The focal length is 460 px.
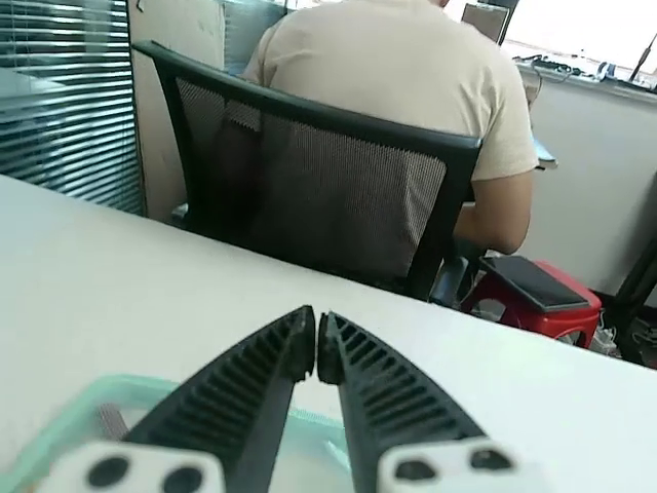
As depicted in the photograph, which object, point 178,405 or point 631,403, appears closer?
point 178,405

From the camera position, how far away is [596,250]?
86.87 inches

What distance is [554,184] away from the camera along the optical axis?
2135mm

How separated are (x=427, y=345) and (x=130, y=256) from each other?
28.6cm

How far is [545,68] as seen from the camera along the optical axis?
197.3 centimetres

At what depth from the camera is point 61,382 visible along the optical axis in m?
0.30

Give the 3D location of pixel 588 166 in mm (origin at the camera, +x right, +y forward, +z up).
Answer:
(1109, 2068, 356)

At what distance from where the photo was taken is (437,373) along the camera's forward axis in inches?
15.61

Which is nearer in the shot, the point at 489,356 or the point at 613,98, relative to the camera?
the point at 489,356

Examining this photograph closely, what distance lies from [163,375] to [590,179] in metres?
2.20

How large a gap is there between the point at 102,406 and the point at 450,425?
0.904ft

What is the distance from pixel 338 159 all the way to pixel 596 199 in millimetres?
1955

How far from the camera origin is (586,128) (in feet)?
6.58

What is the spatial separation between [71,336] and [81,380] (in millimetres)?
44

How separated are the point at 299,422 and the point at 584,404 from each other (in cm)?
26.4

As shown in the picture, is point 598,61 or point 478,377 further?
point 598,61

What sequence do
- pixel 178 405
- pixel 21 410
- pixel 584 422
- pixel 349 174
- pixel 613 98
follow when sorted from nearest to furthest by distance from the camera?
pixel 178 405 → pixel 21 410 → pixel 584 422 → pixel 349 174 → pixel 613 98

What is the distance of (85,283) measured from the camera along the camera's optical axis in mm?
384

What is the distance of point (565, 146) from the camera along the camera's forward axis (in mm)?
2056

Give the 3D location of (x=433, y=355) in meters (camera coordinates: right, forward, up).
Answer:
(0.085, 0.417, -0.098)

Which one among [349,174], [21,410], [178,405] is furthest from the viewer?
[349,174]

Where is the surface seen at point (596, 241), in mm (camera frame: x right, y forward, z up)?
(1214, 2191, 24)

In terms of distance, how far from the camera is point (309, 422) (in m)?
0.32
